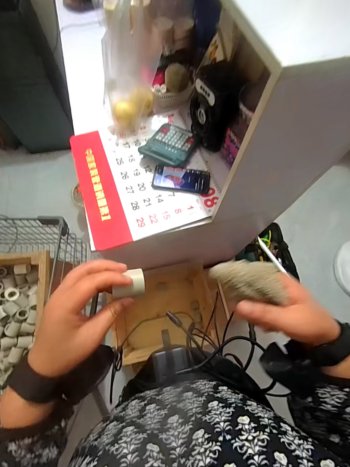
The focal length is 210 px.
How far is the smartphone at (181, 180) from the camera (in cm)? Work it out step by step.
Edge pixels: (153, 177), (209, 184)
Real size parallel to the image plane ~ 17.1 cm
Size in the image = sqrt((209 - 153)**2 + (184 - 177)**2) = 56 px
Distance = focal length * real size / size in the image = 210 * 17.1 / 56 = 64.1 cm
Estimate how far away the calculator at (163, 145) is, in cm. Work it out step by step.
Edge pixels: (149, 138), (190, 157)
Real size parallel to the image plane ~ 14.2 cm
Size in the image = sqrt((190 - 149)**2 + (157 - 138)**2) = 45 px
Distance = focal length * real size / size in the image = 210 * 14.2 / 45 = 66.3 cm
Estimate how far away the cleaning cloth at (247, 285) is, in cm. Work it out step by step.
Edge pixels: (209, 275), (282, 284)
Real size parallel to the image plane ~ 7.5 cm
Size in the image = sqrt((282 - 209)**2 + (284 - 275)**2) = 74 px
Distance = focal length * real size / size in the image = 210 * 7.5 / 74 = 21.3 cm
